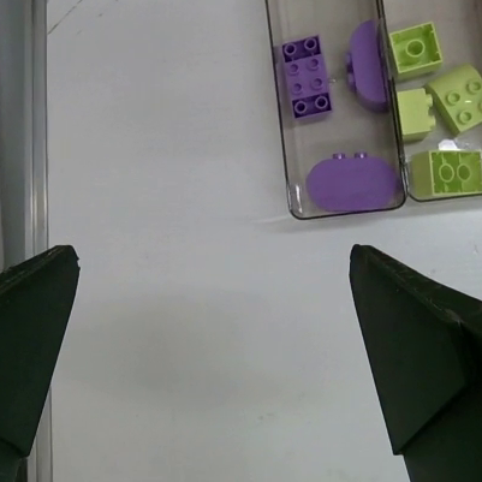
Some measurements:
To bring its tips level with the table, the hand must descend 24.0 centimeters.
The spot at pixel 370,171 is 3.7 centimeters above the table.
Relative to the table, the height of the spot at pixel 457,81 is 2.3 centimeters.
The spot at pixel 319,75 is 2.3 centimeters above the table.
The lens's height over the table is 38.3 centimeters.
